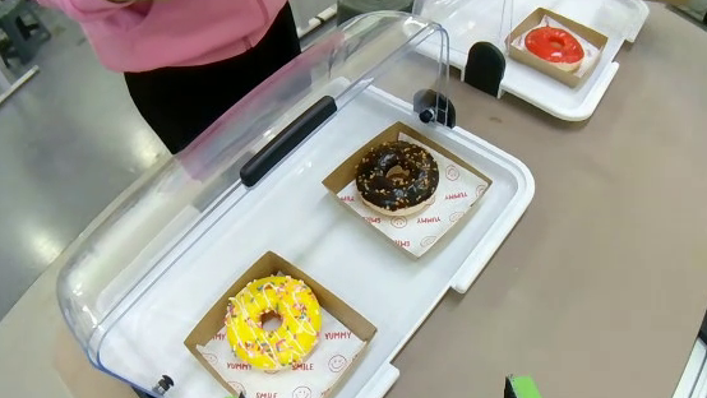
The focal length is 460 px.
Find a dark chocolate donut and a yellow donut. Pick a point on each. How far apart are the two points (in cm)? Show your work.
Dark chocolate donut: pixel (397, 172), depth: about 50.5 cm
Yellow donut: pixel (286, 299), depth: about 43.3 cm
Difference in the image plane: about 17.3 cm
Depth difference = 50.5 - 43.3 = 7.2 cm
Distance = sqrt(difference in the image plane^2 + depth difference^2) = sqrt(17.3^2 + 7.2^2) = 18.7 cm
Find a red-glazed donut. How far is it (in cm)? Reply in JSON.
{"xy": [553, 45], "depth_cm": 60.0}
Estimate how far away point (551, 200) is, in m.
0.515
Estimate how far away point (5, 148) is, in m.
1.962
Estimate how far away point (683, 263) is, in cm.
46.5
